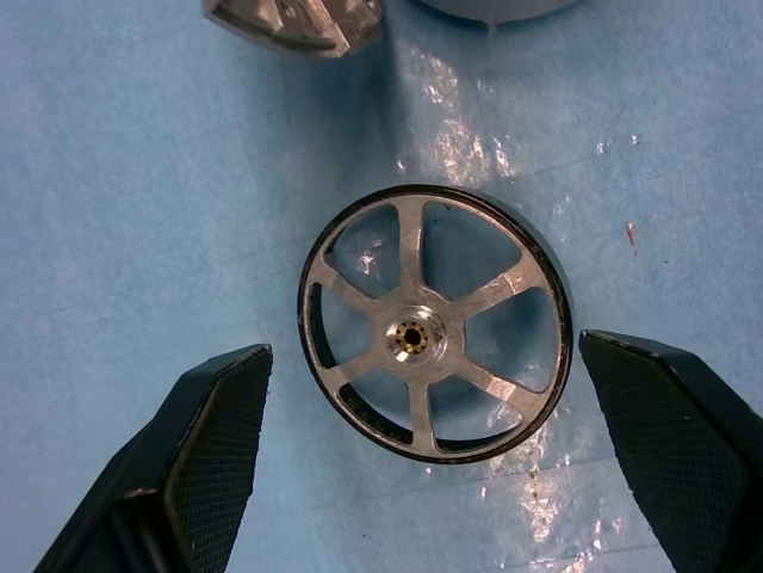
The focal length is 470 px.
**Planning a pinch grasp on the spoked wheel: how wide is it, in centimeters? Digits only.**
8.4

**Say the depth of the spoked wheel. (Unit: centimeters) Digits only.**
13.3

